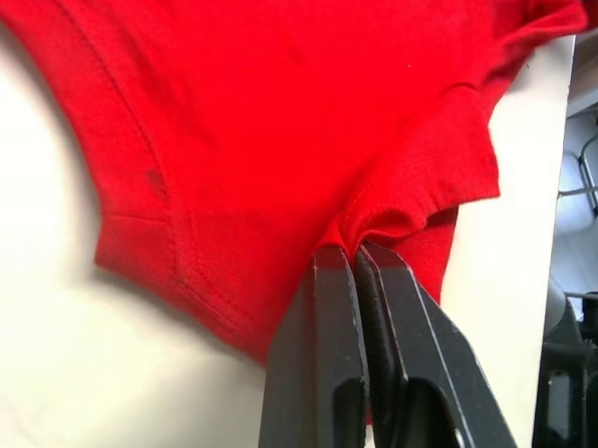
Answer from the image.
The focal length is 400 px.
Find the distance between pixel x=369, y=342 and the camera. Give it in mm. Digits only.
67
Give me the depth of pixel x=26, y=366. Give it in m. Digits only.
0.089
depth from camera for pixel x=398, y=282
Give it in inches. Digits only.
2.8
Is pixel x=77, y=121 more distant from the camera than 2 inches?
yes
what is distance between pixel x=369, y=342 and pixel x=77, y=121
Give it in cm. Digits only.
8.8
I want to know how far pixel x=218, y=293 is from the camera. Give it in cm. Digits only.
9.7
